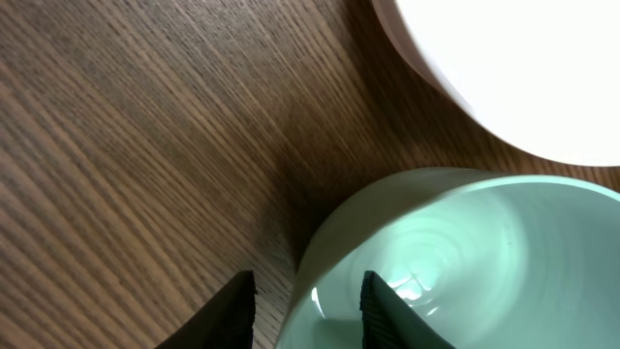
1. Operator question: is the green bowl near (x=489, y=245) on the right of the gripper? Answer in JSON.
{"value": true}
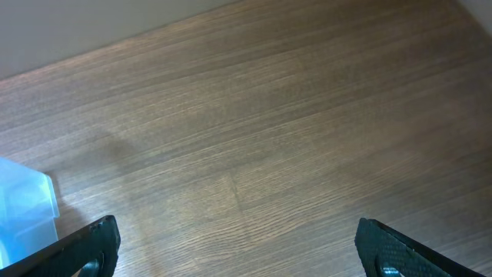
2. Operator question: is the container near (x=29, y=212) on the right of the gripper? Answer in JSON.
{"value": false}
